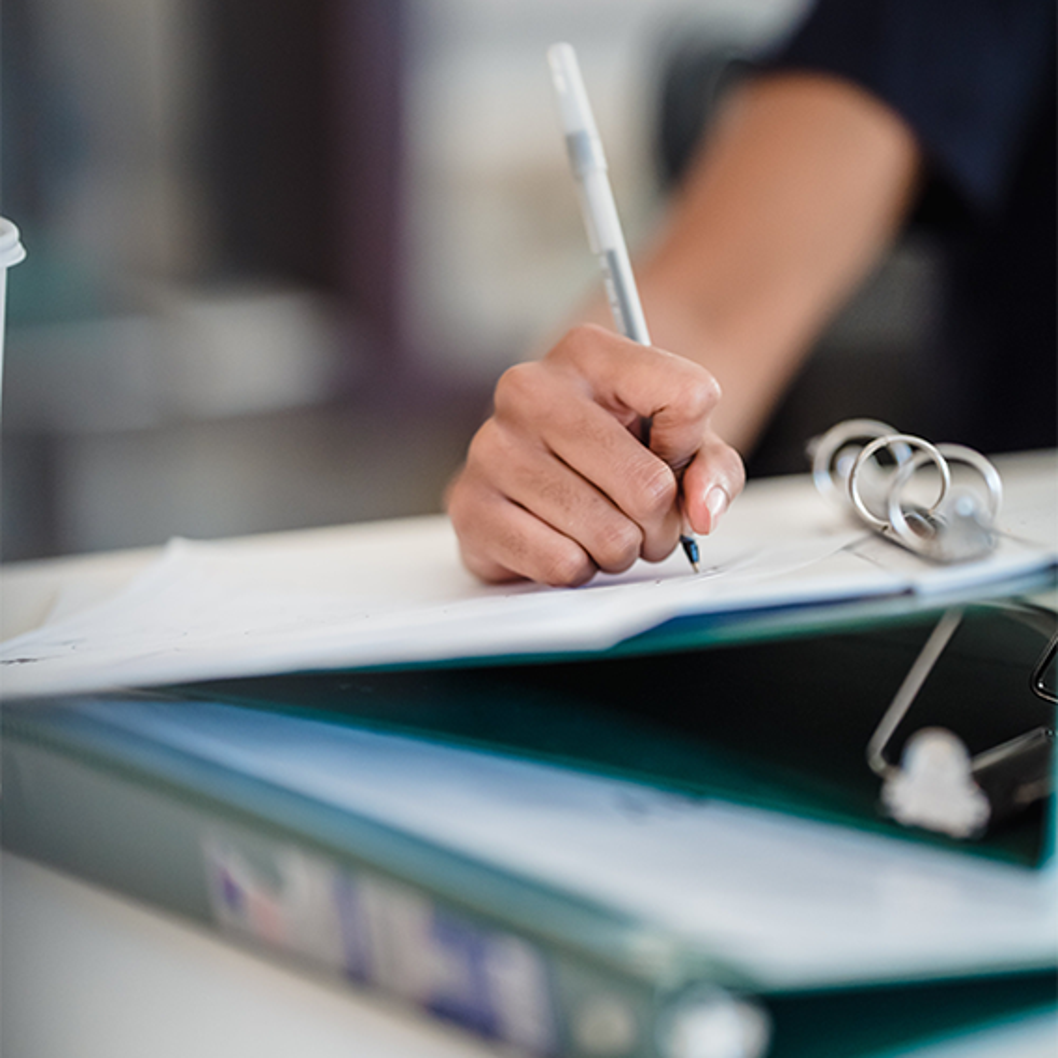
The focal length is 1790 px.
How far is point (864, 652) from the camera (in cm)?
41.0
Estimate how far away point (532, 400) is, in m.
0.474
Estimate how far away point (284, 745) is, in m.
0.404
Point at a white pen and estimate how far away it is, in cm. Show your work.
Location: (603, 217)
Edge pixels: (555, 45), (696, 571)
Span in pixels = sqrt((696 - 555)^2 + (571 - 45)^2) = 545 px
Physical span ≈ 14.9 cm
Depth = focal length * physical span / span in pixels = 1790 * 14.9 / 545 = 48.9 cm
